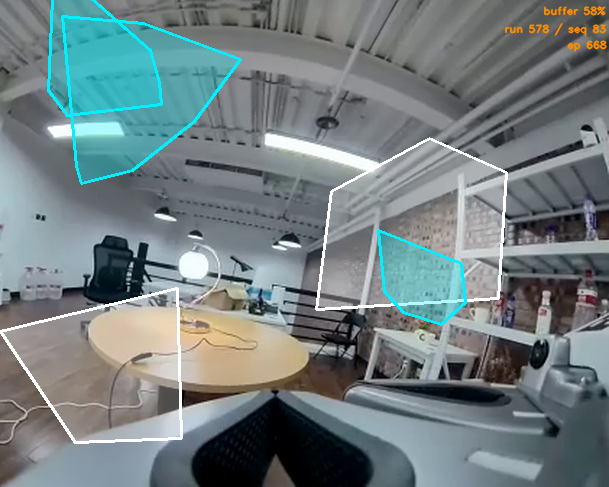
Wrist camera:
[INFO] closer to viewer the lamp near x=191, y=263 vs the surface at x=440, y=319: The lamp near x=191, y=263.
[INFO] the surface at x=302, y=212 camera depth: 5.0 m.
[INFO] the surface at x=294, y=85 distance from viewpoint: 2.0 m.
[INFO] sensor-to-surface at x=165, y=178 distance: 4.6 m.
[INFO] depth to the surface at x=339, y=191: 4.2 m.
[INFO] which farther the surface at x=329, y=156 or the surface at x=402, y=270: The surface at x=402, y=270.
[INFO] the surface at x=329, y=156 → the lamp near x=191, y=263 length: 1.8 m.
